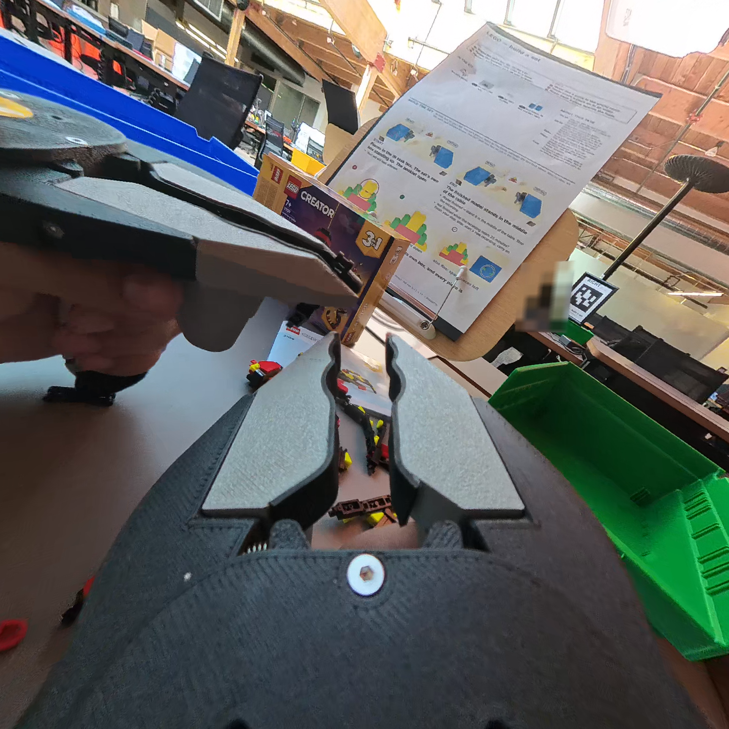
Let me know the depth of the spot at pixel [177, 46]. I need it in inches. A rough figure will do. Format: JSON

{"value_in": 158}

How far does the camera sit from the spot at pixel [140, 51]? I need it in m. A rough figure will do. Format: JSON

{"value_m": 3.59}

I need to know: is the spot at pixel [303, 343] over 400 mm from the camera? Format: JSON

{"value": false}

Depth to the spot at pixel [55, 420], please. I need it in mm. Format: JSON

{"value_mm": 159}

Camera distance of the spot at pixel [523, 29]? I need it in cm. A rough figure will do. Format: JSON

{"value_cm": 474}

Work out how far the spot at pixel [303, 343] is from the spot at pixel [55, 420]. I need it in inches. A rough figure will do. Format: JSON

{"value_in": 8}

